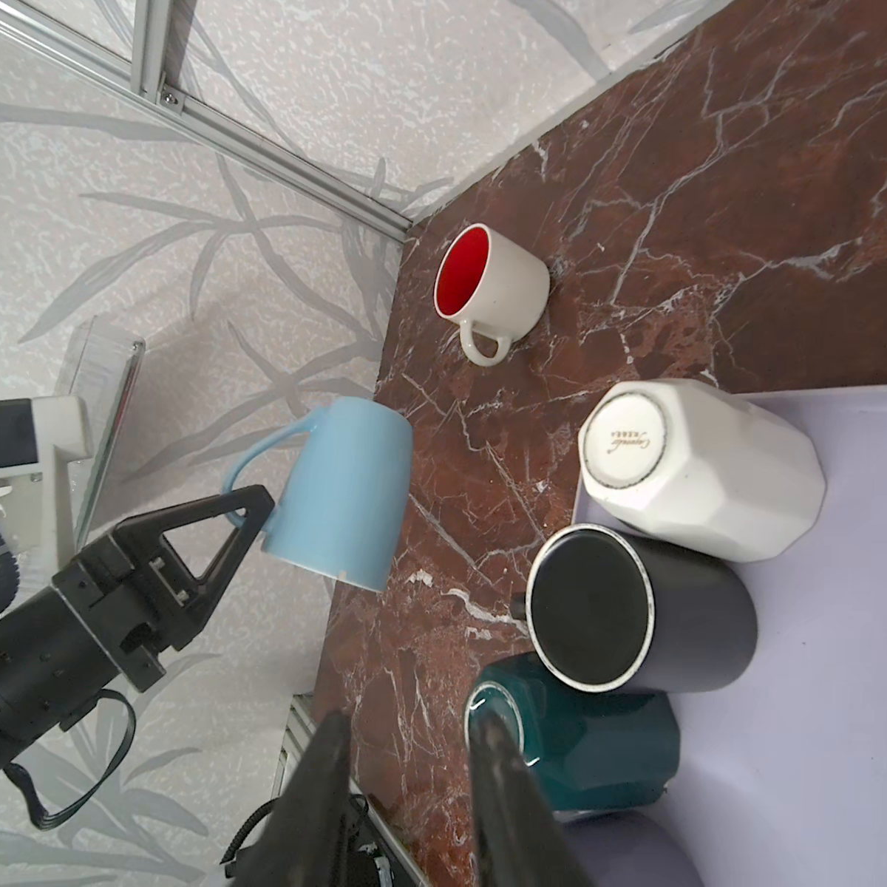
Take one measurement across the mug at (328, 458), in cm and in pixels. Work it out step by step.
True span: about 10.3 cm
Edges: (294, 564), (349, 396)
Span in pixels = sqrt((349 - 294)^2 + (564 - 396)^2) = 177 px
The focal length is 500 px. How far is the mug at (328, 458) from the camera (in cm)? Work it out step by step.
Depth = focal length * true span / span in pixels = 500 * 10.3 / 177 = 29.1 cm
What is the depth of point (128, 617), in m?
0.23
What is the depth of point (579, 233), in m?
0.47
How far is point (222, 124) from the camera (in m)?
0.69
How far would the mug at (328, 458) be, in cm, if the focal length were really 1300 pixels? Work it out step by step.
Depth = focal length * true span / span in pixels = 1300 * 10.3 / 177 = 75.6 cm
